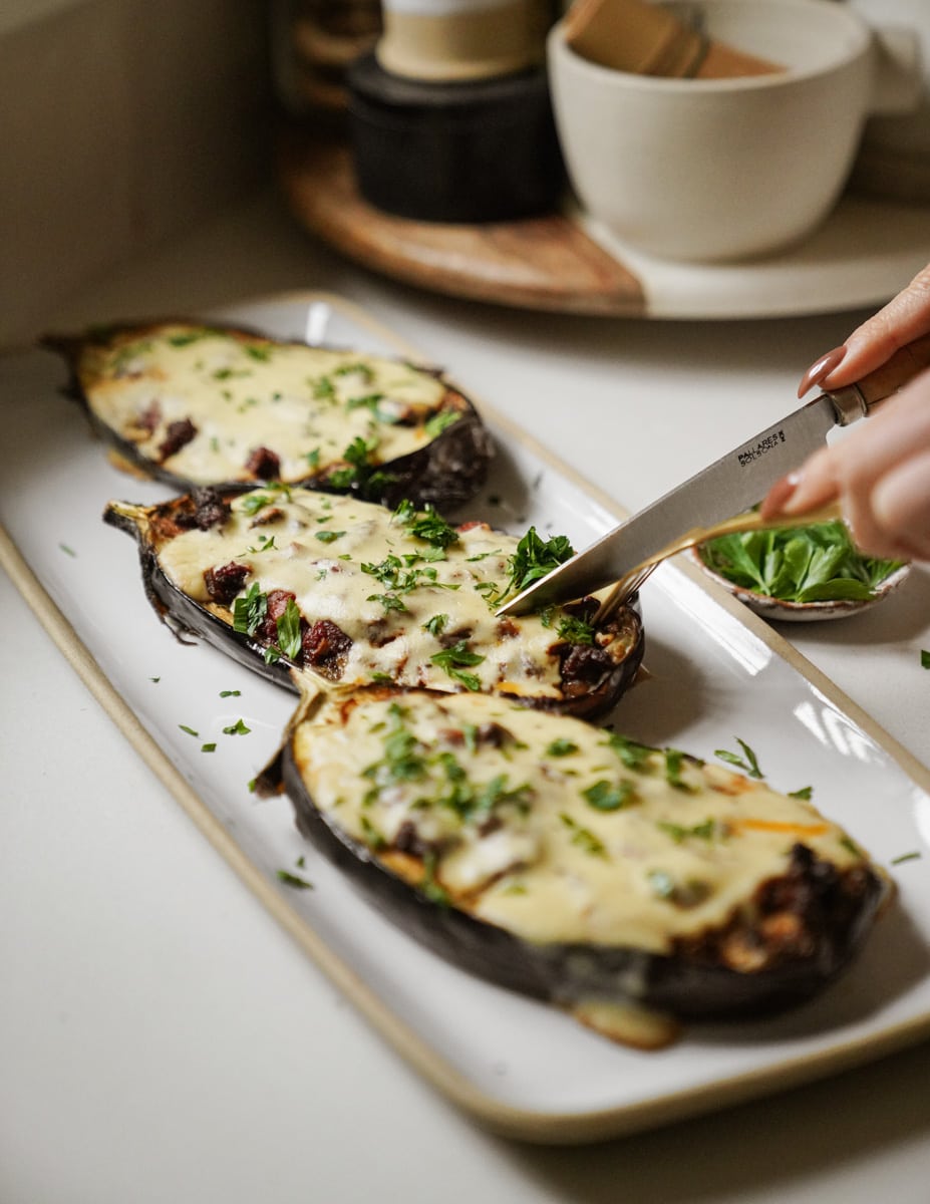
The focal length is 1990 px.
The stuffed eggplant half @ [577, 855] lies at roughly 57 centimeters from the camera.
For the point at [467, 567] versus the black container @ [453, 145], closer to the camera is the point at [467, 567].
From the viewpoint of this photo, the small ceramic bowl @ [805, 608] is 71 centimeters away.
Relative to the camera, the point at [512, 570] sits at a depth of 69 centimeters.
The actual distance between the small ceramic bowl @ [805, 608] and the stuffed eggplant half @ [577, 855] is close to 18 centimeters.
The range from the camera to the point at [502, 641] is 67 centimeters.
